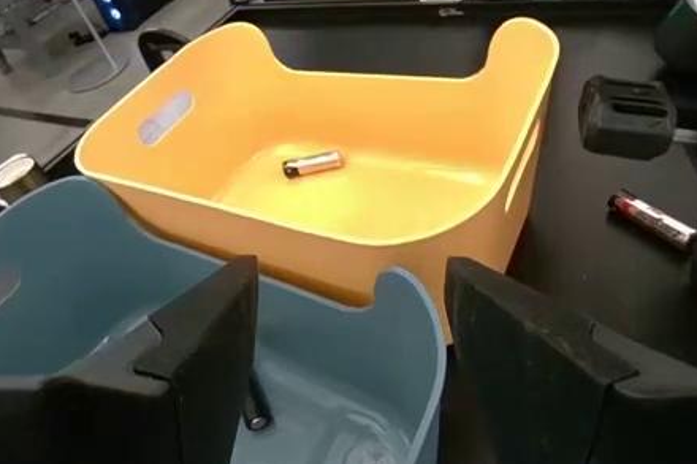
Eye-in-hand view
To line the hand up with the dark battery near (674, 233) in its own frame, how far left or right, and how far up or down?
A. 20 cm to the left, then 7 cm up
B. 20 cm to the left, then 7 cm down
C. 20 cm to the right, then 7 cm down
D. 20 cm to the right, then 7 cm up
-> C
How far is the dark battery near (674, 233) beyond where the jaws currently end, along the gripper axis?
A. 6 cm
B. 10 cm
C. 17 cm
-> C
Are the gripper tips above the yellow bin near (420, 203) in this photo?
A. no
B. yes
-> A
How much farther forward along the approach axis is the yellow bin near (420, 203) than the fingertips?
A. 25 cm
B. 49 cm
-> A
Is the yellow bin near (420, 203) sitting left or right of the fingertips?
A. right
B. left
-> A
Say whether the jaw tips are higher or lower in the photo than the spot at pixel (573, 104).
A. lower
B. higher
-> A
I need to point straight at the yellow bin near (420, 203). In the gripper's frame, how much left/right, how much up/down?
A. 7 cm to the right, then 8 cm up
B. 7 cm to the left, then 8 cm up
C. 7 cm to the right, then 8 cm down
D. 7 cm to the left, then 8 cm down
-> C
